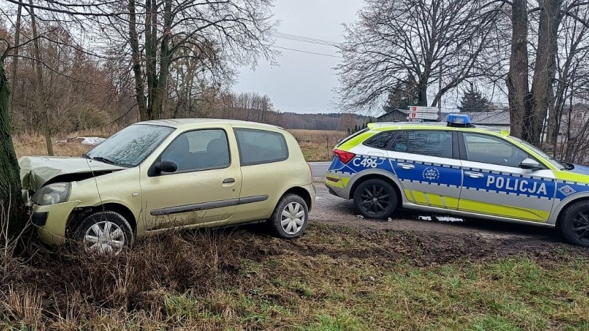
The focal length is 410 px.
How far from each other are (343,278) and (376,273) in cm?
47

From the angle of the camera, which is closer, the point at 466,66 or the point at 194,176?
the point at 194,176

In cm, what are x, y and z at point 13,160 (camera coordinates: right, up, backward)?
(-272, 5, -403)

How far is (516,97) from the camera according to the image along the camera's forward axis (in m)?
9.96

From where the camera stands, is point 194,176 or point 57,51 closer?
point 194,176

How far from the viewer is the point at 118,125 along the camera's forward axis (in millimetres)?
21720

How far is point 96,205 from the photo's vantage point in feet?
13.1

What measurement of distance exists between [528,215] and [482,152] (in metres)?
1.18

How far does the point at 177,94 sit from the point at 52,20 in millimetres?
16973

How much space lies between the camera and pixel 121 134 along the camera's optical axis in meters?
5.37

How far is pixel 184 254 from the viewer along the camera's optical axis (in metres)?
3.91

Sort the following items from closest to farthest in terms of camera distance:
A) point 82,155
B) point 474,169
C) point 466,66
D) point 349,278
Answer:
point 349,278
point 82,155
point 474,169
point 466,66

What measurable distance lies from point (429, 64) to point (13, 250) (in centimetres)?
2349

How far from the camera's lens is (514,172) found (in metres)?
6.36

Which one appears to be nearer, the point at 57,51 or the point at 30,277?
the point at 30,277

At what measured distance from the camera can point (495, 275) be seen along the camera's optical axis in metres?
4.73

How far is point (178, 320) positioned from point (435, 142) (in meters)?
5.24

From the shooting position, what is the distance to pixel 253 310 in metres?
3.41

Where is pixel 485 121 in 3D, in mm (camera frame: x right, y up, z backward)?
(7125, 1630, -15413)

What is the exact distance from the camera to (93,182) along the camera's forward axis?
4.06 metres

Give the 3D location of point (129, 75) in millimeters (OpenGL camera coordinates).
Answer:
(-6245, 3397, -15727)

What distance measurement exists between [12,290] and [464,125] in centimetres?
657

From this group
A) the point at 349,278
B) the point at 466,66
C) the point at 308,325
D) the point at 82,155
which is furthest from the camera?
the point at 466,66
